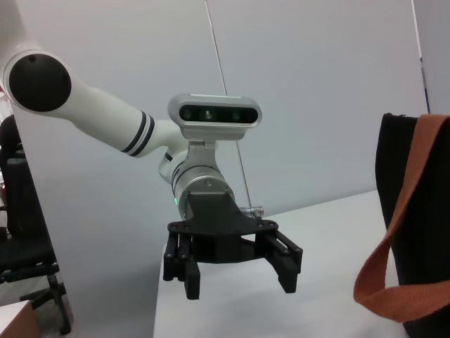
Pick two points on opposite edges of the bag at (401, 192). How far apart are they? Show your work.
Physical size ≈ 15.7 cm
Endpoints: (401, 116), (401, 322)
Size in pixels = 322 - 116 = 206 px
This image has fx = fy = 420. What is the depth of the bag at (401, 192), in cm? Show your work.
Distance = focal length * physical size / size in pixels = 420 * 15.7 / 206 = 32.0 cm
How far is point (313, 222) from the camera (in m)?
0.769
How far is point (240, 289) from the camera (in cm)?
56.0
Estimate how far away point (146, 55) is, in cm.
81.8
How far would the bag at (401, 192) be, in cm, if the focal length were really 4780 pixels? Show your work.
Distance = focal length * physical size / size in pixels = 4780 * 15.7 / 206 = 364.3 cm
